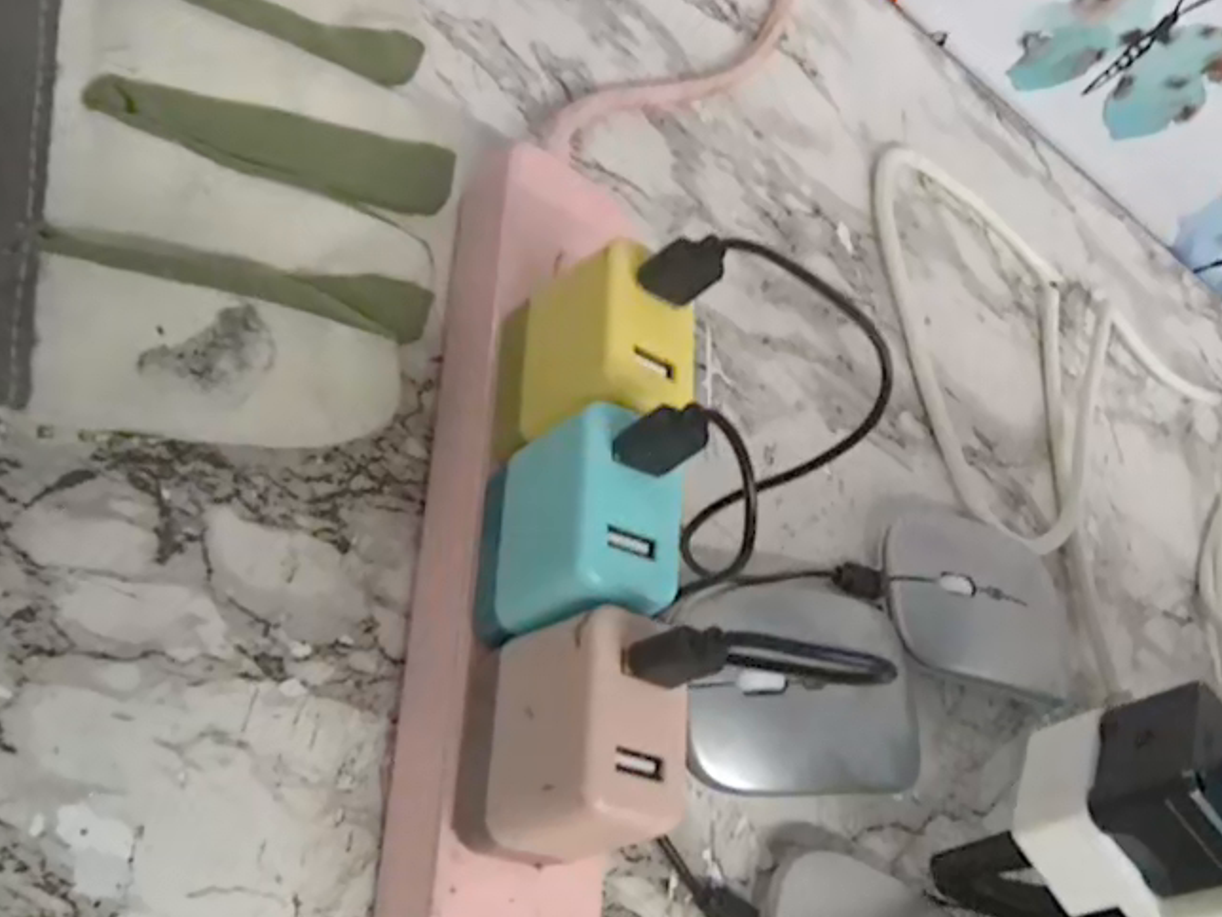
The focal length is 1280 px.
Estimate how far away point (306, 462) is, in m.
0.300
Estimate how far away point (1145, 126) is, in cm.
72.2
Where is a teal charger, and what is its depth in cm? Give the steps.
Location: (585, 524)
Endpoints: (587, 610), (606, 402)
Size in pixels = sqrt((606 - 587)^2 + (610 - 402)^2) = 209 px
True size ≈ 4.1 cm
Distance from the camera = focal length * true size / size in pixels = 1280 * 4.1 / 209 = 25.1 cm
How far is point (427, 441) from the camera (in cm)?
32.8
